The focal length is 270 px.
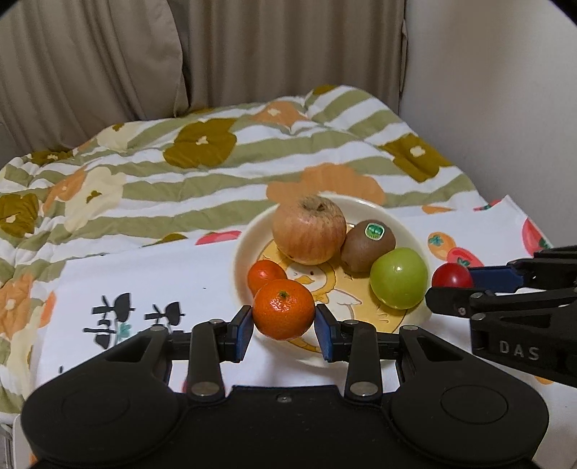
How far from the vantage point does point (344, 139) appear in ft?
2.404

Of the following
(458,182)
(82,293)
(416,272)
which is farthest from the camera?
(458,182)

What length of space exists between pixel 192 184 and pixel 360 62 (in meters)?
1.016

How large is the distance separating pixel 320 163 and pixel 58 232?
31.84 inches

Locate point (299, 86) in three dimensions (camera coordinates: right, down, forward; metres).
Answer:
(0.068, -0.774, 1.102)

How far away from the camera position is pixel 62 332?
0.226 metres

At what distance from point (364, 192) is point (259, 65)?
0.835m

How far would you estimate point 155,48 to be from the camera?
27.88 inches

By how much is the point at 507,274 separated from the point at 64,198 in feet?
3.530

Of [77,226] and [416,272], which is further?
[77,226]

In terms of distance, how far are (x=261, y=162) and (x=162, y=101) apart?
61.9 centimetres

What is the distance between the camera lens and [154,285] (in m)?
0.273

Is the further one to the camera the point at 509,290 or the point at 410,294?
the point at 410,294

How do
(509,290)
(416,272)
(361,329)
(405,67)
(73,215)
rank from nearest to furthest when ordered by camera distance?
(361,329) → (509,290) → (416,272) → (73,215) → (405,67)

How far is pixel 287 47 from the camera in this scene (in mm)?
943

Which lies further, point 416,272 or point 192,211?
point 192,211

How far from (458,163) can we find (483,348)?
1.085m

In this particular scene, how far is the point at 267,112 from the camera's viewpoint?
93.6 cm

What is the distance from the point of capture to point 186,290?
0.883 ft

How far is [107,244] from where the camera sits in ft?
1.881

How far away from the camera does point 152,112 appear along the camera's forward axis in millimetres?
963

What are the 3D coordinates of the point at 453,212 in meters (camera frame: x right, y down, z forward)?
(0.250, -0.057, 0.341)

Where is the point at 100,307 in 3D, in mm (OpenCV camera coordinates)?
(-213, 65, 253)
